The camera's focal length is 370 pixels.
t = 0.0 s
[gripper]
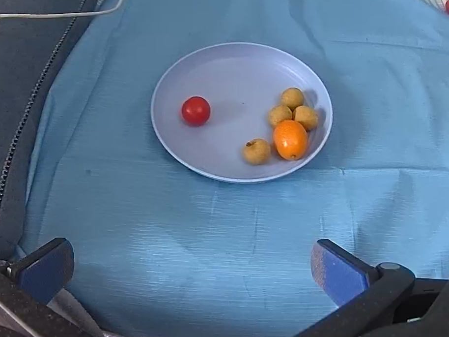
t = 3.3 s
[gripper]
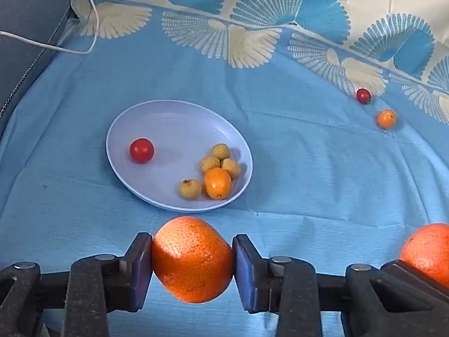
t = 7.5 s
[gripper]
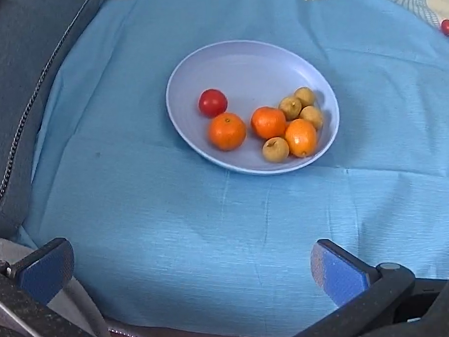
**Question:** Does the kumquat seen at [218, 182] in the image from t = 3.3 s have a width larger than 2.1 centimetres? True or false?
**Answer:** true

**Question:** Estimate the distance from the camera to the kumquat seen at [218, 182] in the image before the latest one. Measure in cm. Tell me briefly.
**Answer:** About 43.7 centimetres from the camera.

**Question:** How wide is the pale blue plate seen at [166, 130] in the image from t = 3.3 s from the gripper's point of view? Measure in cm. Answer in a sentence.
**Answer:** I'd say 19.2 centimetres.

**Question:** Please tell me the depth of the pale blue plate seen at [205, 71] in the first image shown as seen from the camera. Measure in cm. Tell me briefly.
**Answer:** Roughly 42.2 centimetres from the viewpoint.

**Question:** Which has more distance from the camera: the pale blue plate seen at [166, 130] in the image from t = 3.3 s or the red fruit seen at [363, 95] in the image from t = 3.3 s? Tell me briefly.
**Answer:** The red fruit.

